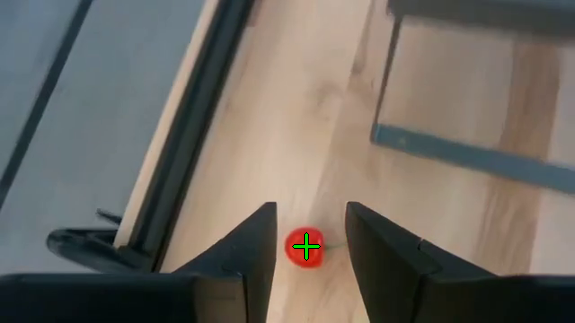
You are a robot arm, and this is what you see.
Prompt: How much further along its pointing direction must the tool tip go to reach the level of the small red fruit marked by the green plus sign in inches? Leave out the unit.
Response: 2.1

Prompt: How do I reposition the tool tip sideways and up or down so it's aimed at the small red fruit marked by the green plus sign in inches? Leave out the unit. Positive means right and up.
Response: [+0.0, -2.1]

